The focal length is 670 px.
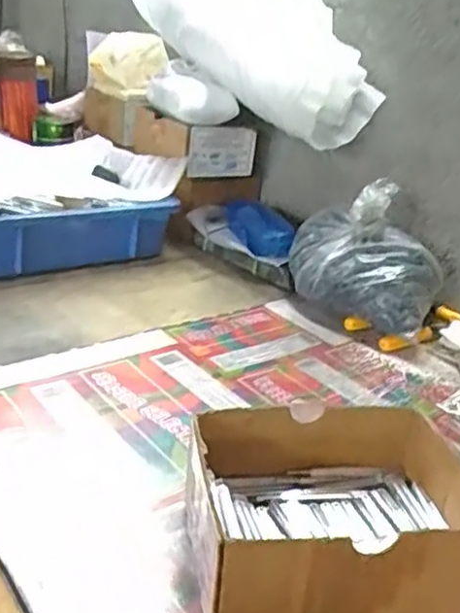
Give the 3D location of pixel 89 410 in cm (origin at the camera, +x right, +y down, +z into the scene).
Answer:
(-11.2, 8.2, 54.3)

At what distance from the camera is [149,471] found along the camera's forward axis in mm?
479

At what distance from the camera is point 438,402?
60.1cm

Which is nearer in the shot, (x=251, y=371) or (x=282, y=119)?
(x=251, y=371)

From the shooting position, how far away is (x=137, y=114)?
0.972 meters

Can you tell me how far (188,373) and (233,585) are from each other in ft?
0.942

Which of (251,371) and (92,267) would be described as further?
(92,267)

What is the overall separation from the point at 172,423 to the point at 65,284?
0.293 metres

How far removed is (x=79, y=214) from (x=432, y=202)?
1.369ft

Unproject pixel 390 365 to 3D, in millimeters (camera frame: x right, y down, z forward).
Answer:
(160, 59, 663)

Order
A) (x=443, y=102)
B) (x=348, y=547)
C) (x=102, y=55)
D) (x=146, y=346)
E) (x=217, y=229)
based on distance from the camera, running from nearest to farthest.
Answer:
(x=348, y=547), (x=146, y=346), (x=443, y=102), (x=217, y=229), (x=102, y=55)

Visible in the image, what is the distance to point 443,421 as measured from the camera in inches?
22.70

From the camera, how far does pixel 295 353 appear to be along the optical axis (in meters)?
0.673

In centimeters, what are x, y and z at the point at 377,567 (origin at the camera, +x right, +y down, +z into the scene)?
(7.7, 13.5, 35.1)

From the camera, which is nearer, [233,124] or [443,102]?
[443,102]

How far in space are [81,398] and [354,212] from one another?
0.361 m

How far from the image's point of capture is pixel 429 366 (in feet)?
2.194

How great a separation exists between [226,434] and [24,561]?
138 mm

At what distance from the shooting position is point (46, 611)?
36.2cm

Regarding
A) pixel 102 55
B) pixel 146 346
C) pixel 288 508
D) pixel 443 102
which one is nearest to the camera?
pixel 288 508

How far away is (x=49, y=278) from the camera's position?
0.774 m

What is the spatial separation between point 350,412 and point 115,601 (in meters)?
0.186

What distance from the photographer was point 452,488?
1.324ft
